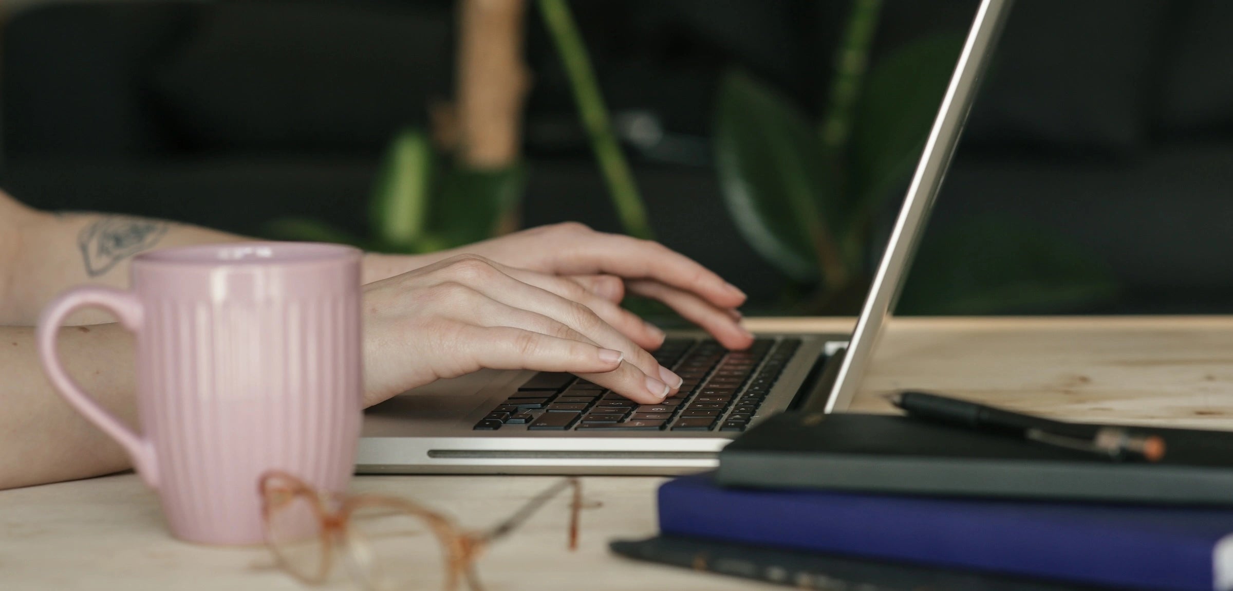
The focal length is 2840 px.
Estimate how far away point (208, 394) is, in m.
1.06
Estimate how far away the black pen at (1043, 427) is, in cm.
106.9
